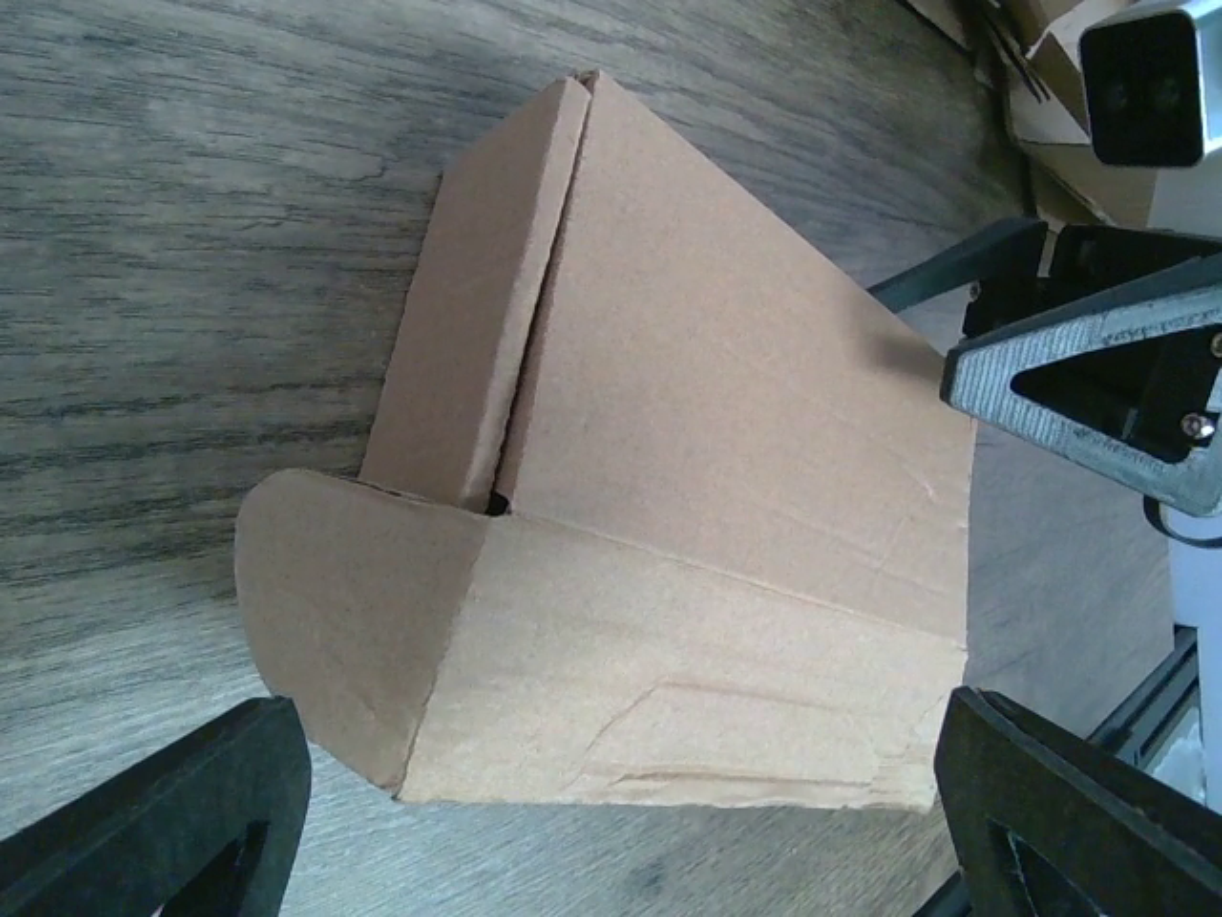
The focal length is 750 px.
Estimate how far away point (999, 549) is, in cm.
38.6
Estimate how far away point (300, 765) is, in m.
0.094
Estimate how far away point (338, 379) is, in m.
0.162
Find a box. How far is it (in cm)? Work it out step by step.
Position in the image: (711, 606)
Edge pixels: (598, 801), (611, 81)
Apparent size = sqrt((611 - 598)**2 + (801 - 81)**2) = 720 px
True size ~ 14.0 cm
Distance = focal length * true size / apparent size = 750 * 14.0 / 720 = 14.6 cm
